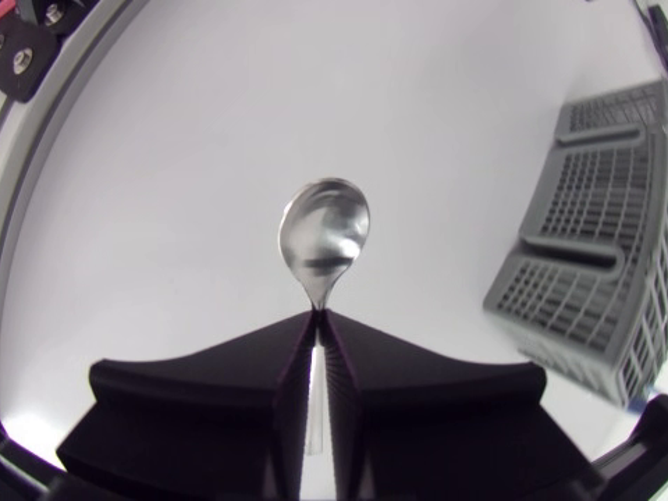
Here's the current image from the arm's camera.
Between pixel (522, 308) and the metal spoon at (324, 240), the distance is 149 millimeters.
Relative to the camera, the metal spoon at (324, 240) sits at a depth of 104 millimeters.
distance from pixel (348, 24) to pixel (446, 208) is roughly 134 millimeters
Pixel (528, 100) and pixel (299, 123) sit about 192 millimeters from each other.
Pixel (299, 123) lies at roughly 165 millimeters from the camera.
Ranking pixel (522, 308) and pixel (528, 100) by depth, the farther comes out as pixel (528, 100).
